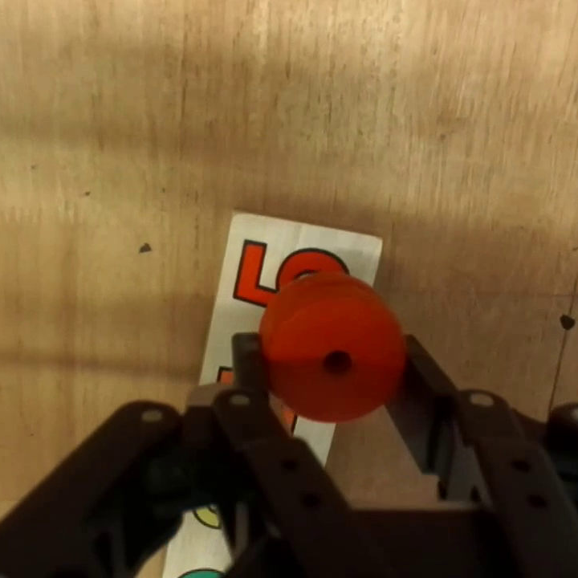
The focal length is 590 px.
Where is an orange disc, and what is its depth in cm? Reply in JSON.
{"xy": [332, 342], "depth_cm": 14.7}
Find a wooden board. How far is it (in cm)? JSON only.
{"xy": [278, 250], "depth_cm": 21.3}
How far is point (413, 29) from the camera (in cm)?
19.7
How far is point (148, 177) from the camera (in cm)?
20.6
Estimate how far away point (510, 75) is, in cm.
20.2
